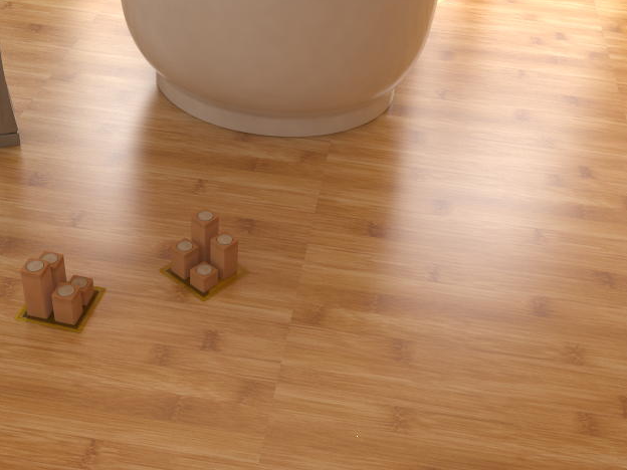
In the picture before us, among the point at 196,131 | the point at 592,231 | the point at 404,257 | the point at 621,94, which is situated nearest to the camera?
the point at 404,257

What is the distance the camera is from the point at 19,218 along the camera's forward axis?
204cm

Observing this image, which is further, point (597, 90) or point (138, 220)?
point (597, 90)

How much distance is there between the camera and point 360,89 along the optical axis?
7.44 ft

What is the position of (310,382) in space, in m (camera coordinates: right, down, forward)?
(-0.01, 0.29, 1.72)

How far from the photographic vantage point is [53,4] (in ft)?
9.62

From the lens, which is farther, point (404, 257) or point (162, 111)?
point (162, 111)

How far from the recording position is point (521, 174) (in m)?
2.37

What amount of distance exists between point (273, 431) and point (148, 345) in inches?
12.8

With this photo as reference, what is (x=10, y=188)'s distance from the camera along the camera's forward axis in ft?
6.99

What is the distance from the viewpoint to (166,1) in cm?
211

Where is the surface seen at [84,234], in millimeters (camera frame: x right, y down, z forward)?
(-521, -1, 2018)

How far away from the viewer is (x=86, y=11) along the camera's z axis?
9.55ft

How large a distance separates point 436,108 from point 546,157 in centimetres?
35

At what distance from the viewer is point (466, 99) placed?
2.66 metres

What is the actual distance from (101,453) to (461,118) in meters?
1.48

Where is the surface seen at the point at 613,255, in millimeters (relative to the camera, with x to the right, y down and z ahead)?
(708, 49, 2125)

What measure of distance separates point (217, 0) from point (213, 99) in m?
0.34

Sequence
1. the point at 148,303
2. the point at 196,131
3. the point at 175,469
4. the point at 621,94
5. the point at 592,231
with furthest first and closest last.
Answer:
the point at 621,94 > the point at 196,131 > the point at 592,231 > the point at 148,303 > the point at 175,469

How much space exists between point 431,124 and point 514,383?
3.20 feet

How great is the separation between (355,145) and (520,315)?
720 millimetres

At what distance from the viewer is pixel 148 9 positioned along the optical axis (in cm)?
217

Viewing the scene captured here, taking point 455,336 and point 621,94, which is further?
point 621,94
